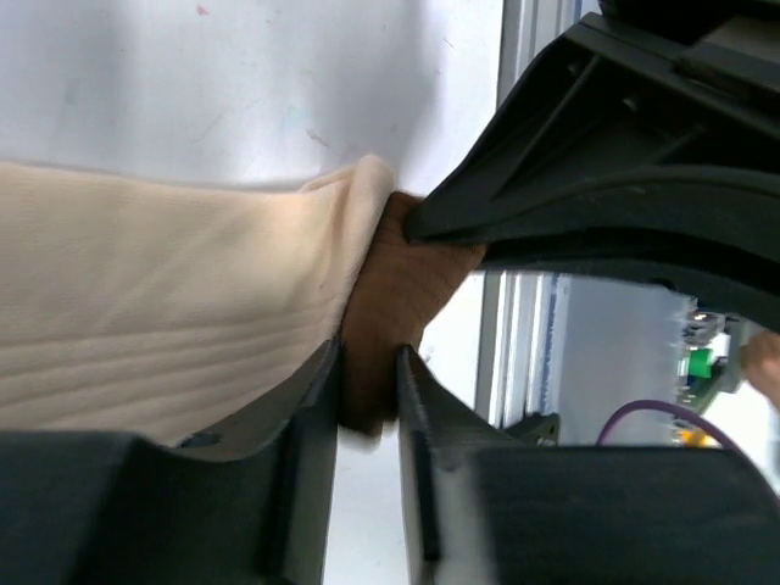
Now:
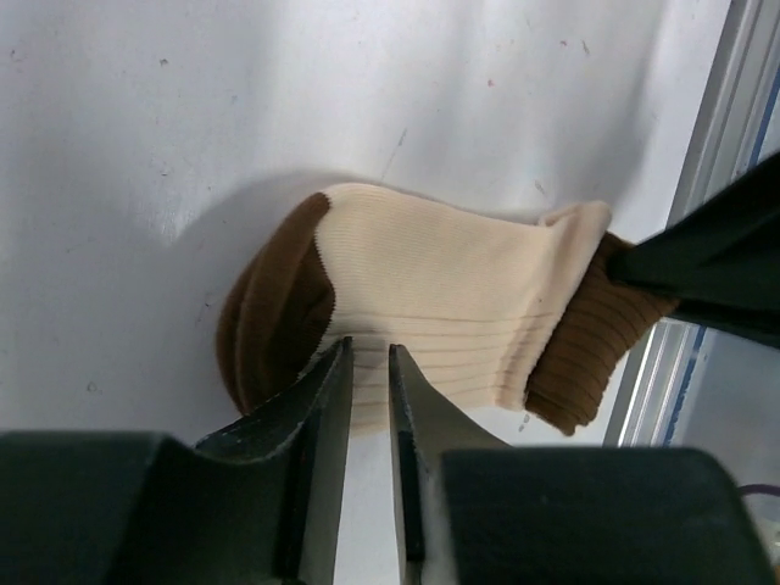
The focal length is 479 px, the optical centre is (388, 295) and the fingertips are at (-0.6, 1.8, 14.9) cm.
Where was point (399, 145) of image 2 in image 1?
[67, 103]
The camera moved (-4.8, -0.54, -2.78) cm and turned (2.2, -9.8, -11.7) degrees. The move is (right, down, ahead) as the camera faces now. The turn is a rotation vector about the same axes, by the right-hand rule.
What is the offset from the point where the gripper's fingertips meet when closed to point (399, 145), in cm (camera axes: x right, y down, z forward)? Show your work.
Same point in image 1: (67, 103)
Lens distortion: small
Without the rotation = (67, 103) rotated by (-2.2, 9.8, 11.7) degrees = (216, 92)
Disparity in x = 216 - 399 = -183 px
Pixels from centre = 216 - 388 = -172 px
Depth = (focal length * move right - pixels from centre * move ahead) / disparity = (479 * (-4.8) - (-172) * (-2.78)) / (-183) = (-2299.2 - 478.16) / (-183) = -2777.36 / (-183) = 15.2 cm
Right of the camera = (x - centre x) * depth / focal length = (399 - 388) * 15.2 / 479 = 0.3 cm
Down from the camera = (y - centre y) * depth / focal length = (145 - 295) * 15.2 / 479 = -4.8 cm
From the fingertips = (right, down, depth) - fingertips = (0.3, -4.8, 15.2) - (-0.6, 1.8, 14.9) = (0.9, -6.6, 0.3) cm
If I closed now, would that point be between the fingertips? no
